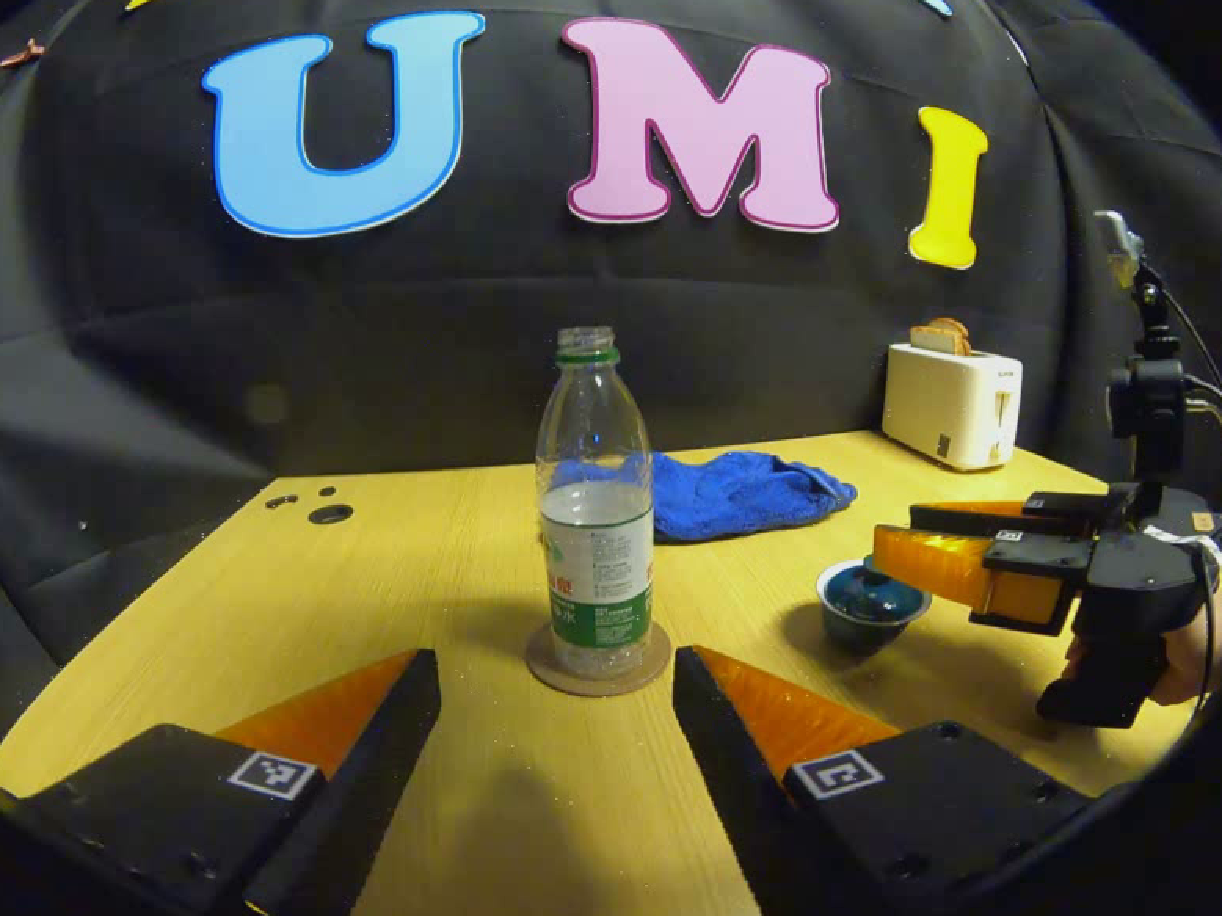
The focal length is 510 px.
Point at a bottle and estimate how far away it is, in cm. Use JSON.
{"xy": [595, 463], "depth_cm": 22.8}
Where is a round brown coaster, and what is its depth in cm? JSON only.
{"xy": [538, 656], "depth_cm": 29.1}
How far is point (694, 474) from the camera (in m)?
0.536
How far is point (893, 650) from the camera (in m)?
0.250
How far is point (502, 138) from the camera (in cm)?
45.3
